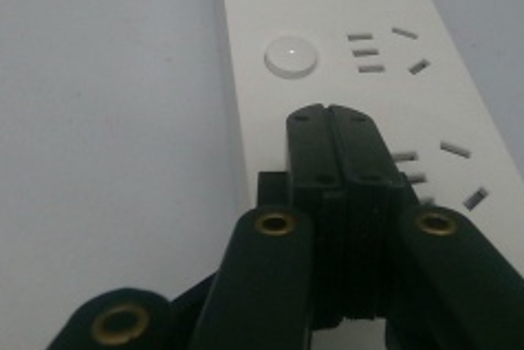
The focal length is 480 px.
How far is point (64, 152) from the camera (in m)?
0.147
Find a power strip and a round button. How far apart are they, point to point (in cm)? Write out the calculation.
Power strip: at (335, 34), depth: about 14.4 cm
Round button: at (291, 53), depth: about 13.5 cm
Offset in the image plane: about 1.5 cm
Depth offset = 14.4 - 13.5 = 0.9 cm
Total distance = sqrt(offset in the image plane^2 + depth offset^2) = sqrt(1.5^2 + 0.9^2) = 1.7 cm
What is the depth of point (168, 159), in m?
0.149
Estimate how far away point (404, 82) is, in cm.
13.4
